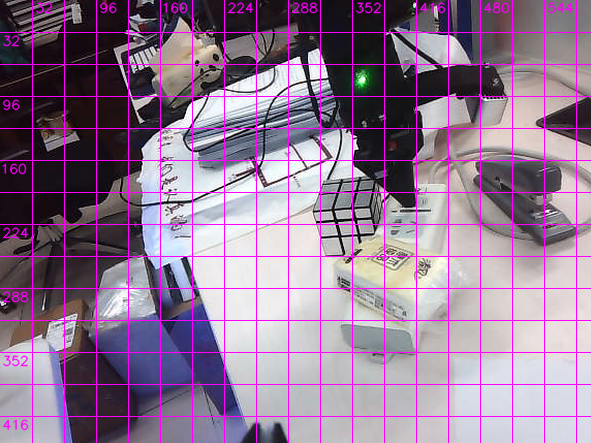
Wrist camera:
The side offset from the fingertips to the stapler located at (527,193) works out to 0.198 m right.
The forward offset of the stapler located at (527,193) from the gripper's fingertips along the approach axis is 0.329 m.
